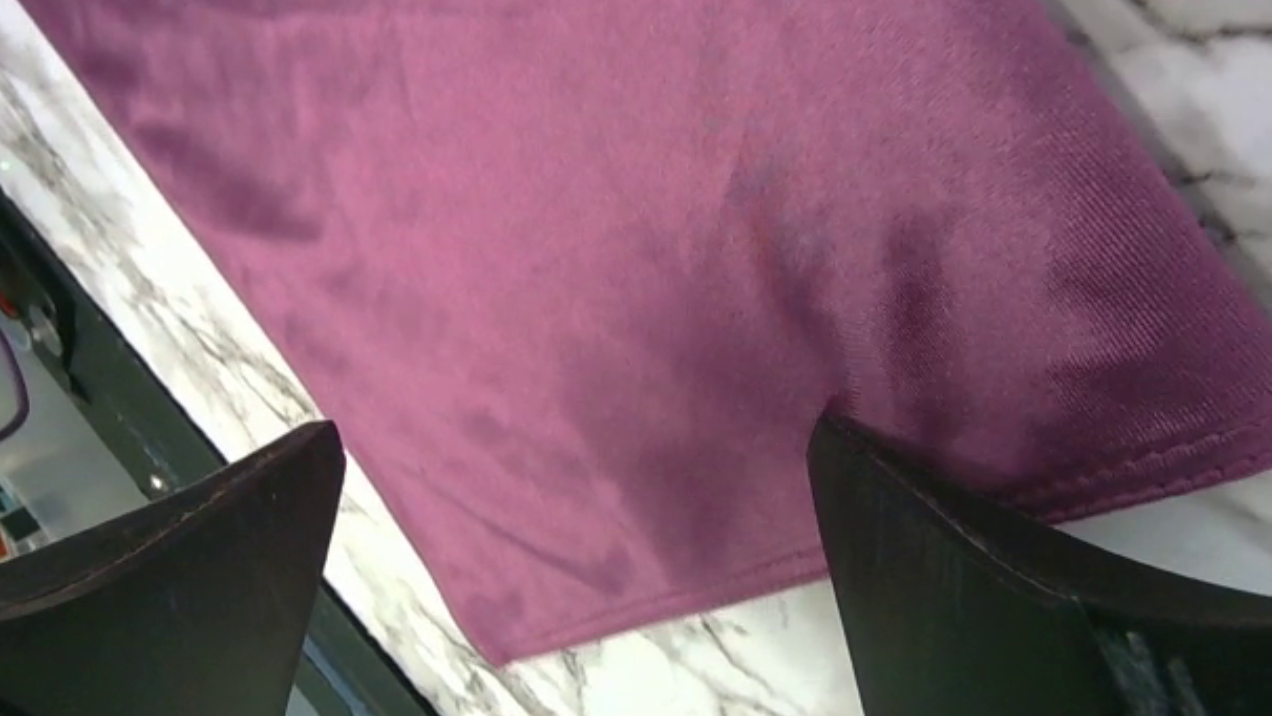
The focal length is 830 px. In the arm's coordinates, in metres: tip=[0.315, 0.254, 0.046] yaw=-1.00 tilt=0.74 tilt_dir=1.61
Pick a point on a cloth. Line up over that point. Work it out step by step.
Cloth: at (611, 150)
Where the gripper would land: (666, 369)
Offset right in the image ≈ -0.012 m
Offset up in the image ≈ 0.044 m
Image right, in the arm's axes = (cos(yaw), sin(yaw)) = (cos(-1.00), sin(-1.00)) = (0.540, -0.841)
Image up, in the arm's axes = (-sin(yaw), cos(yaw)) = (0.841, 0.540)
Move = offset right * image right + offset up * image up = -0.012 * (0.540, -0.841) + 0.044 * (0.841, 0.540) = (0.031, 0.034) m
New position = tip + move = (0.315, 0.254) + (0.031, 0.034) = (0.346, 0.288) m
Length of the move = sqrt(0.031^2 + 0.034^2) = 0.046 m
Lined up already (within 0.02 m)? 0.046 >= 0.02, so no
